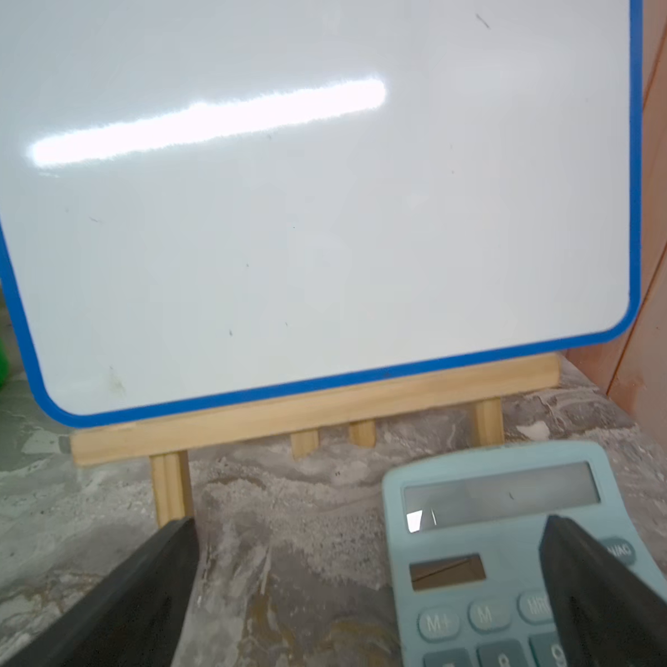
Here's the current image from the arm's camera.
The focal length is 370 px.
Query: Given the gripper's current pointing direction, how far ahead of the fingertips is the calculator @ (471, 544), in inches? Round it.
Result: 2 in
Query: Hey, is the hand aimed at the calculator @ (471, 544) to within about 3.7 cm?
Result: no
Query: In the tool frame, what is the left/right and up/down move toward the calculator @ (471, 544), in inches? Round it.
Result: right: 2 in / down: 3 in
